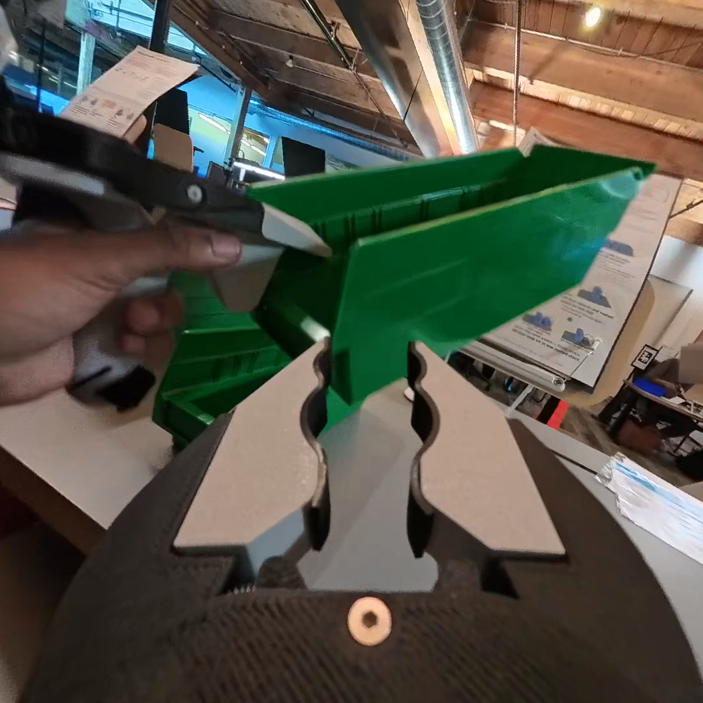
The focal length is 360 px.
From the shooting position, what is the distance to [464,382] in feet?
0.34

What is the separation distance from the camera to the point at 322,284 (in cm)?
21.7

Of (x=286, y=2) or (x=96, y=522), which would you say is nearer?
(x=96, y=522)

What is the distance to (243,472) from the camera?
0.08 metres

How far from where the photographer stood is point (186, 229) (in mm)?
174

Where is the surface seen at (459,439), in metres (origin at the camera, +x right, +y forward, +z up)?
(0.026, 0.083, -0.021)

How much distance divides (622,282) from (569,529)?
0.63 metres

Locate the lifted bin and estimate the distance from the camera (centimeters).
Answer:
[453,261], 17.6 centimeters

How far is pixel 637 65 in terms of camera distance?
11.400ft

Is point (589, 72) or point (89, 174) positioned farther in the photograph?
point (589, 72)

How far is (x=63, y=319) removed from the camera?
5.73 inches

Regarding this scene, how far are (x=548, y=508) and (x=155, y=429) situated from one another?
13.34 inches

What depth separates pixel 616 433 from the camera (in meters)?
3.96

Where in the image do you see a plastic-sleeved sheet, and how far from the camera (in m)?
(684,524), 0.541 m

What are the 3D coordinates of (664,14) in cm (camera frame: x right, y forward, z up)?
(221.5, 256.2, 235.8)

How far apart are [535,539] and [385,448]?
389mm

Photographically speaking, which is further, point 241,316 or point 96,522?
point 241,316

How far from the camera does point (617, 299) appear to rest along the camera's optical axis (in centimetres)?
53.3

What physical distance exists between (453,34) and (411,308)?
4119 millimetres
